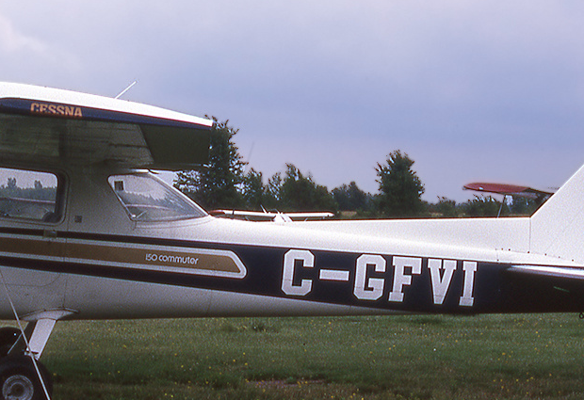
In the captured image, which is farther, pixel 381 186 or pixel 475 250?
pixel 381 186

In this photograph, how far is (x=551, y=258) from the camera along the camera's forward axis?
881 centimetres

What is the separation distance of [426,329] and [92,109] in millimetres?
9463

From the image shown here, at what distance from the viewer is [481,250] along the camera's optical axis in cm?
863

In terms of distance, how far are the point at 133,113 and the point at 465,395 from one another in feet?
15.3

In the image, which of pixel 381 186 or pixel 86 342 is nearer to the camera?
pixel 86 342

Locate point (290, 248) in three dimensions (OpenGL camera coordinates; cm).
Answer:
(-2, -49, -809)

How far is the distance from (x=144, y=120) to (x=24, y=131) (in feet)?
5.04

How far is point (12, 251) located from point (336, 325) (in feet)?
25.2

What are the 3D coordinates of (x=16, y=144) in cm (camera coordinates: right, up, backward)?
(-243, 49, -689)

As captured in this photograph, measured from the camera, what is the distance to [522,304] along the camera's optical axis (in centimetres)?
863

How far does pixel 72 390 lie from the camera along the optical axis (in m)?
8.06

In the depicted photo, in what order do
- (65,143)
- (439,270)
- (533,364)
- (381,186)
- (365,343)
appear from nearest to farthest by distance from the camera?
(65,143) → (439,270) → (533,364) → (365,343) → (381,186)

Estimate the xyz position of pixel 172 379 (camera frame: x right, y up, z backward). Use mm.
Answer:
(-1315, -1981, -8801)

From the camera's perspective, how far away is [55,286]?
753cm

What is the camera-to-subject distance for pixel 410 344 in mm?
11746

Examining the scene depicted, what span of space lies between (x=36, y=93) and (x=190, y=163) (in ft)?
8.27

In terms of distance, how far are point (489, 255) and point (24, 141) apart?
483cm

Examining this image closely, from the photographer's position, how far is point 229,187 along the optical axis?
86.5ft

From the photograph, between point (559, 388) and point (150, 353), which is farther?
point (150, 353)

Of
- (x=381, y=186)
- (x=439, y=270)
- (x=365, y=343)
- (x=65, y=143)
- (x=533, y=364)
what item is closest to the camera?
(x=65, y=143)

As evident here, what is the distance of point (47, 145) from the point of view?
7.03 metres

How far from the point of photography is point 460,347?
11327 mm
